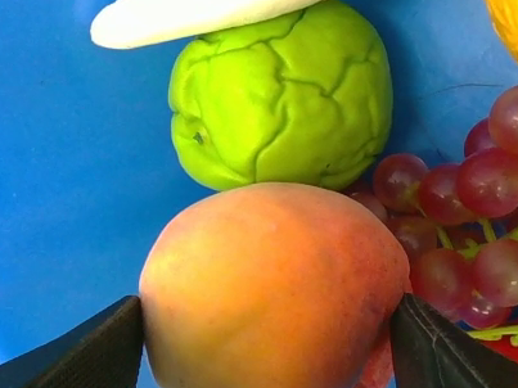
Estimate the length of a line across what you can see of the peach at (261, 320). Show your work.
True span ≈ 6.0 cm
Edge pixels: (140, 297), (389, 345)
Apparent span = sqrt((389 - 140)^2 + (345 - 297)^2) = 254 px
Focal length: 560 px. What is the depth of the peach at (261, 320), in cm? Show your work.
Distance from the camera = focal length * true span / apparent span = 560 * 6.0 / 254 = 13.2 cm
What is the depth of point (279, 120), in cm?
15.3
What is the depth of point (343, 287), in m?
0.124
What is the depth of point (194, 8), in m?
0.147
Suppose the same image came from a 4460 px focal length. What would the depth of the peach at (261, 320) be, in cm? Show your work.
Distance from the camera = focal length * true span / apparent span = 4460 * 6.0 / 254 = 105.4 cm
